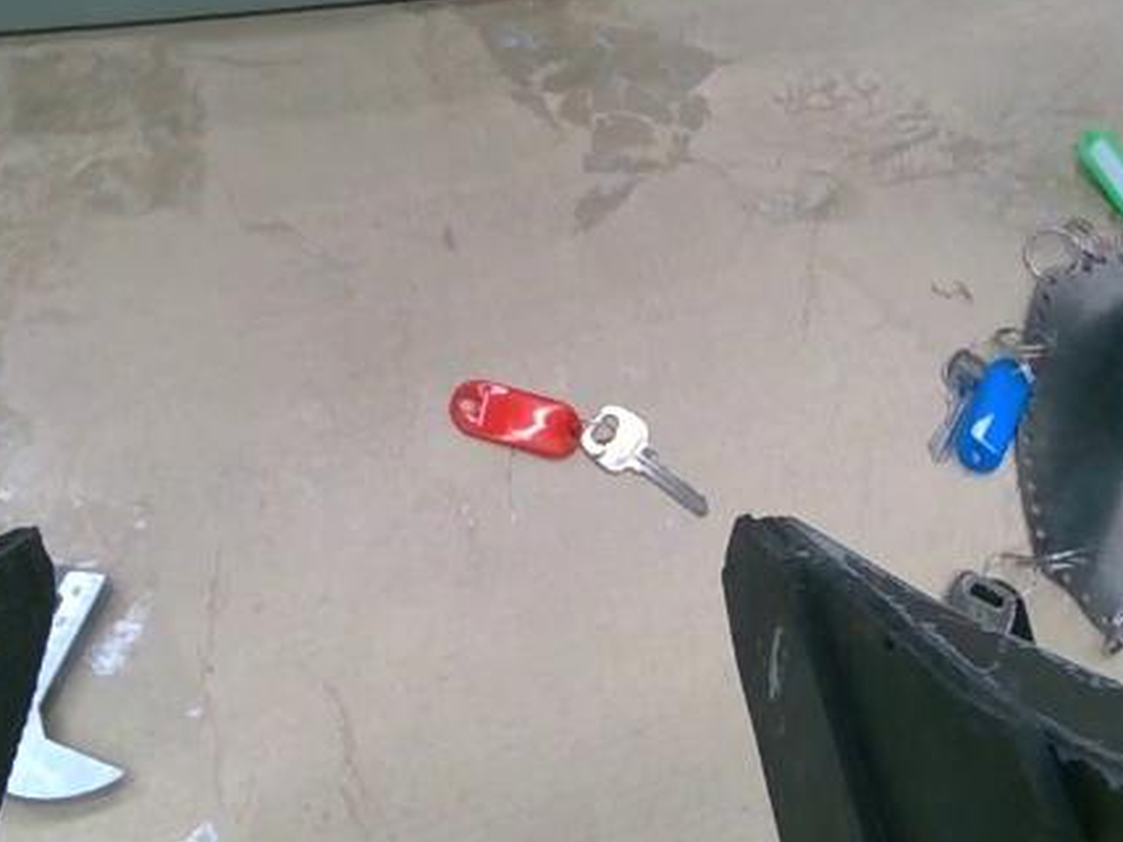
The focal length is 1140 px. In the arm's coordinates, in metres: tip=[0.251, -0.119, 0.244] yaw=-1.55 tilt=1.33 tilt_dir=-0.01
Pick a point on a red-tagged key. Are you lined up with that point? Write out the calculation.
Red-tagged key: pixel (499, 413)
Spot straight below the gripper: (333, 773)
Error right in the picture ≈ 0.054 m
Error up in the picture ≈ 0.125 m
Picture right, in the arm's axes = (cos(yaw), sin(yaw)) = (cos(-1.55), sin(-1.55)) = (0.021, -1.000)
Picture up, in the arm's axes = (-sin(yaw), cos(yaw)) = (1.000, 0.021)
Move = error right * picture right + error up * picture up = 0.054 * (0.021, -1.000) + 0.125 * (1.000, 0.021) = (0.126, -0.051) m
Target = tip + move = (0.251, -0.119) + (0.126, -0.051) = (0.377, -0.170) m
Length of the move = sqrt(0.126^2 + (-0.051)^2) = 0.136 m
Lined up (within 0.02 m)? 0.136 >= 0.02, so no
